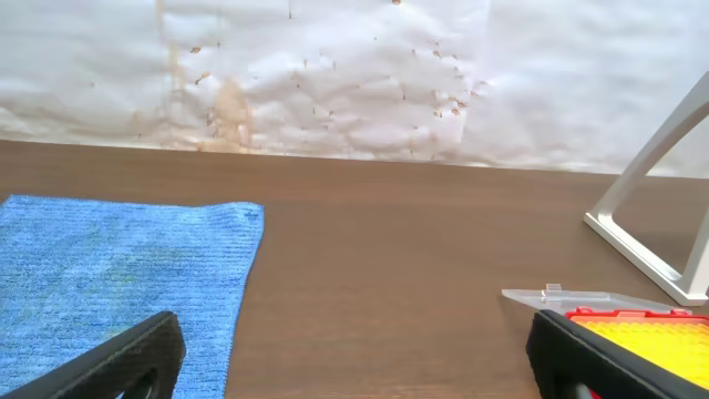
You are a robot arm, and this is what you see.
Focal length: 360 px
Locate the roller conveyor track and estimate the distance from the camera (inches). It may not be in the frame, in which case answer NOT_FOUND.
NOT_FOUND

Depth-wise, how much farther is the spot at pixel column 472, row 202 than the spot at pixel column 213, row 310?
8.6 in

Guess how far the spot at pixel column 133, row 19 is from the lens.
19.2 in

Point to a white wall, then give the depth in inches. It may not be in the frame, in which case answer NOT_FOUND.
column 355, row 77, 22.2 in

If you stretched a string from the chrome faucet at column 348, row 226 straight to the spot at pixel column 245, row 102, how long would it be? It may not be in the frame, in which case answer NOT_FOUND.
NOT_FOUND

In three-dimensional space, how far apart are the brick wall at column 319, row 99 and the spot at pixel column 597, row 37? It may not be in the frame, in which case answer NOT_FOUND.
NOT_FOUND

